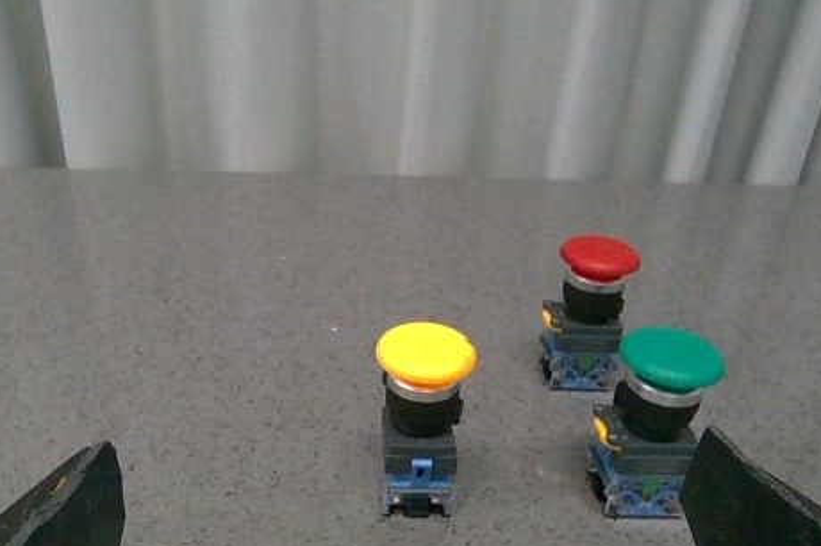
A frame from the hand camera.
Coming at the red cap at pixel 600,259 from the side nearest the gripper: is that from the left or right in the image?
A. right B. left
B. left
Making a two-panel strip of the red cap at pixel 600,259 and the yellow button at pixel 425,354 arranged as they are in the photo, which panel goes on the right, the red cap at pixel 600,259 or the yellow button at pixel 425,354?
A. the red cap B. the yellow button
A. the red cap
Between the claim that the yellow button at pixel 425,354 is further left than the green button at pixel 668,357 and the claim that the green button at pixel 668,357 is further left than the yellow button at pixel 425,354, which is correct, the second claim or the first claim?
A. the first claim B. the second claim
A. the first claim
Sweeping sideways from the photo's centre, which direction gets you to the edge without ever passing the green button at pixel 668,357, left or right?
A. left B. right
A. left
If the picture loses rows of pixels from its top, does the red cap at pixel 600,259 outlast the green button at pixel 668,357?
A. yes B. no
B. no
